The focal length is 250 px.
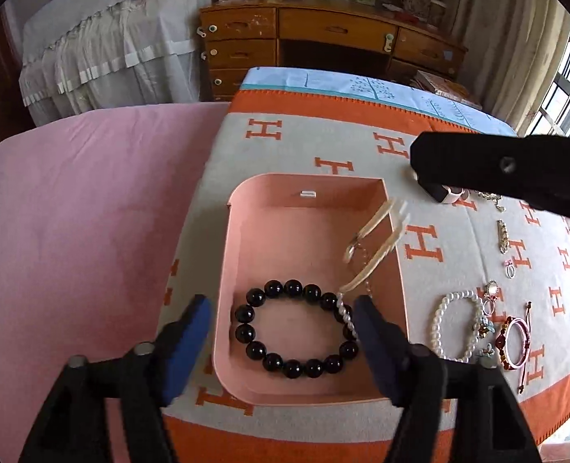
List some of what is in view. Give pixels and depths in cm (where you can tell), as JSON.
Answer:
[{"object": "pink tray", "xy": [239, 212], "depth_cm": 21.3}, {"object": "black bracelet", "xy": [294, 328]}, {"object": "pearl necklace", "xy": [381, 253]}]

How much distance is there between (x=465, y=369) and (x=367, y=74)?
1246mm

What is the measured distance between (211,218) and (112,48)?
1256 mm

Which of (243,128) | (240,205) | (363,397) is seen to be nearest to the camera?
(363,397)

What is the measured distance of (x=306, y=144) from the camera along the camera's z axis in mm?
301

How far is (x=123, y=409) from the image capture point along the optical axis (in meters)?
0.044

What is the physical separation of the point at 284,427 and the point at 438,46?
1268 mm

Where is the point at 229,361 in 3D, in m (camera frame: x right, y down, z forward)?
(-0.041, 0.097, 0.167)

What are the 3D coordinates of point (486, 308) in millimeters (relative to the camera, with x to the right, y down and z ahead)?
(212, 79, 193)

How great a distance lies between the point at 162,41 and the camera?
0.773 m

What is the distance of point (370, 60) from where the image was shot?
0.891 meters

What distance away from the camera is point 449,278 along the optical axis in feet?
0.694

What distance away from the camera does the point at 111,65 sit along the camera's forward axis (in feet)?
2.704

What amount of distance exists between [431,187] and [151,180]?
18.54 inches

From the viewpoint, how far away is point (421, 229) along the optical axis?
0.241 metres

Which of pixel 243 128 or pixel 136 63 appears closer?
pixel 243 128

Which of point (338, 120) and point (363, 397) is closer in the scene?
point (363, 397)

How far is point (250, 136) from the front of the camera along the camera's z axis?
1.011 feet
